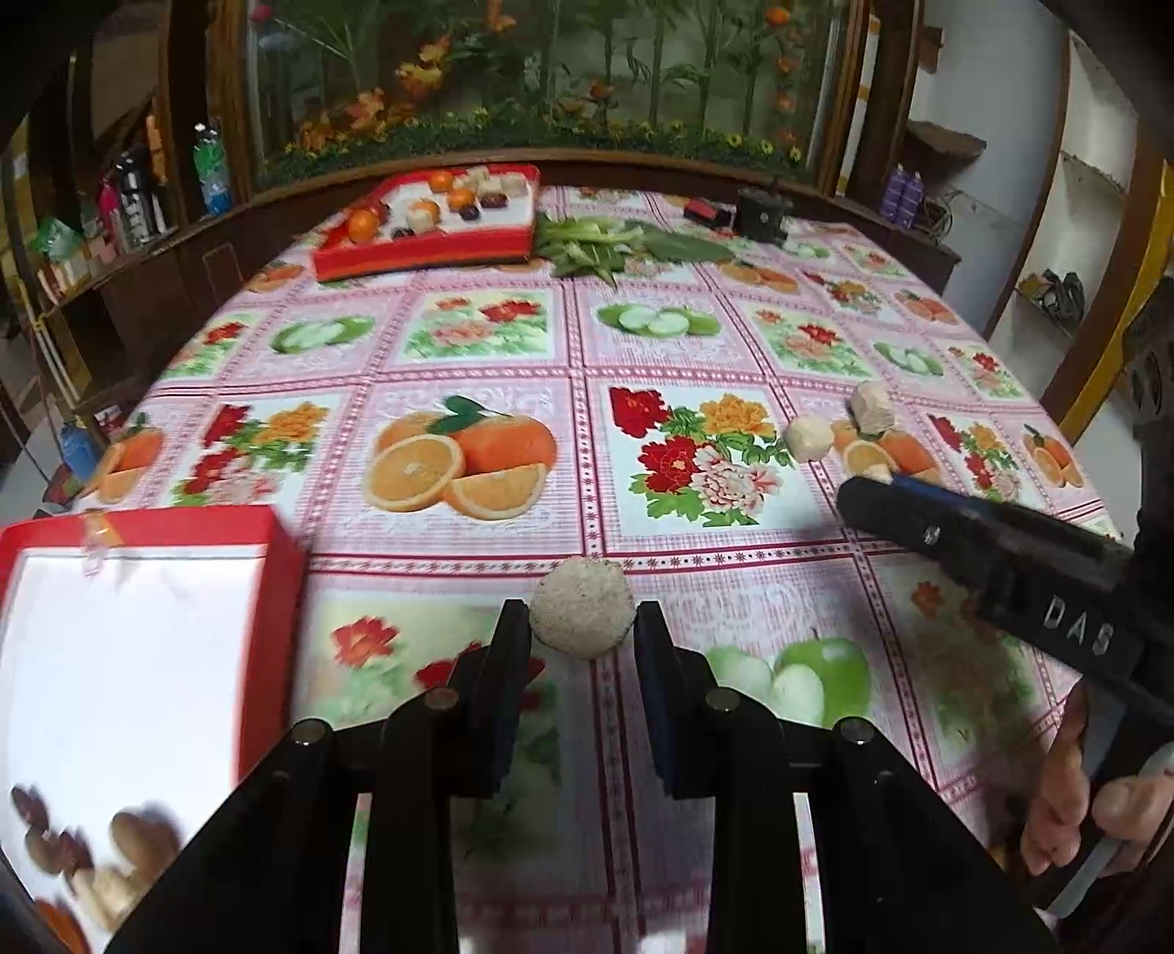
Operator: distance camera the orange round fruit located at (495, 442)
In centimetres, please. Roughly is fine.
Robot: 21 centimetres
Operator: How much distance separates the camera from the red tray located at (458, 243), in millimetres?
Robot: 314 millimetres
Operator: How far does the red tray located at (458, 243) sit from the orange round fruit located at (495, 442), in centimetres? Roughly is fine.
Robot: 22 centimetres
